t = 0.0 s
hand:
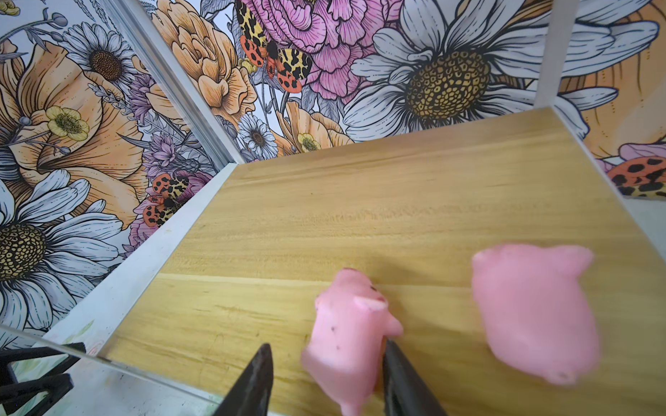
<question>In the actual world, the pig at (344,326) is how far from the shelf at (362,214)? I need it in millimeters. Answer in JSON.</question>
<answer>{"value_mm": 87}</answer>
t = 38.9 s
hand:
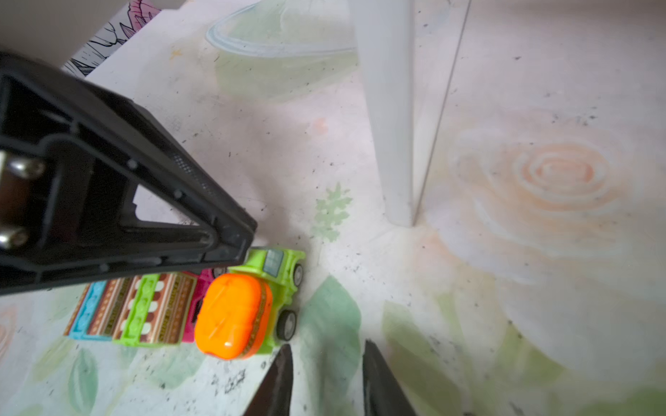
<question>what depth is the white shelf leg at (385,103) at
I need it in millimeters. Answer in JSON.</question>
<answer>{"value_mm": 63}</answer>
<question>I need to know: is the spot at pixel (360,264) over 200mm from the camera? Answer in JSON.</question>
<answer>{"value": false}</answer>
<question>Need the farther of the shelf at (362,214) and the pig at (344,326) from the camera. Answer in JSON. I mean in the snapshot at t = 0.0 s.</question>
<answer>{"value": "shelf"}</answer>
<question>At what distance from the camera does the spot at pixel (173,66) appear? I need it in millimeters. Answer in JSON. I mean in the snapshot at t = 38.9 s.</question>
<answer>{"value_mm": 281}</answer>
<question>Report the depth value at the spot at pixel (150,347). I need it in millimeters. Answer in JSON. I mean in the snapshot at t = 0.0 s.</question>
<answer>{"value_mm": 144}</answer>
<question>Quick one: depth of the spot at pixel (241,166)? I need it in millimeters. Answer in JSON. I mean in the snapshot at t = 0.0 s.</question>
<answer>{"value_mm": 278}</answer>
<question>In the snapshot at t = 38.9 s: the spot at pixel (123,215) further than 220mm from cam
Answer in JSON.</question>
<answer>{"value": false}</answer>
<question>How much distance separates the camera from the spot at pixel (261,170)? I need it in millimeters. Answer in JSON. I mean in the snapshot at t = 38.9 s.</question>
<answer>{"value_mm": 169}</answer>
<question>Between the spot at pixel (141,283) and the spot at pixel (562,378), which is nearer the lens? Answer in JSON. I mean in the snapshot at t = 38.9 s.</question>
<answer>{"value": "spot at pixel (562,378)"}</answer>
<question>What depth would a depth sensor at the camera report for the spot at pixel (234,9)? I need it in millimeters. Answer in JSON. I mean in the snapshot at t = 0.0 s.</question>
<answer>{"value_mm": 413}</answer>
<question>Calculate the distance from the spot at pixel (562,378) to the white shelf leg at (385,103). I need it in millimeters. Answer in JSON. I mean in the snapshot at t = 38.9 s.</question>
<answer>{"value_mm": 107}</answer>
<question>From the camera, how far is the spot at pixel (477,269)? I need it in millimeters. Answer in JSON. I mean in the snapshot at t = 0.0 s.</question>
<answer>{"value_mm": 92}</answer>
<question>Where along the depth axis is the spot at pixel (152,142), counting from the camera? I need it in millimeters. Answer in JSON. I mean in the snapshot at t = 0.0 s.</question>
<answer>{"value_mm": 609}</answer>
